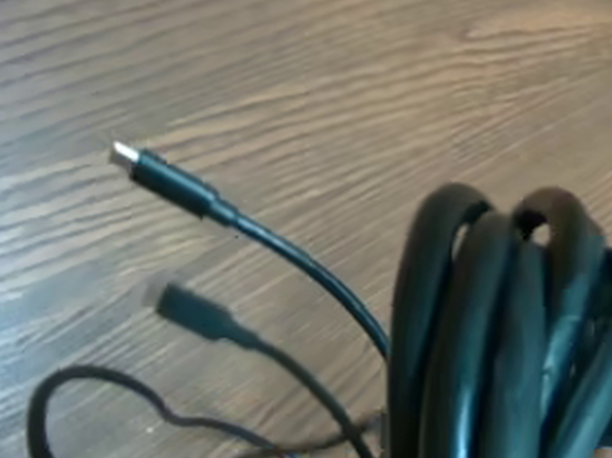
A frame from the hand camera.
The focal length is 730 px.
viewer distance to the point at (x=481, y=423) - 7.2 cm.
deeper object, the point at (x=557, y=52) vs the point at (x=557, y=279) - The point at (x=557, y=52).
depth reading for the point at (x=464, y=41) - 57.4 cm.
viewer distance to the point at (x=183, y=372) - 39.7 cm.
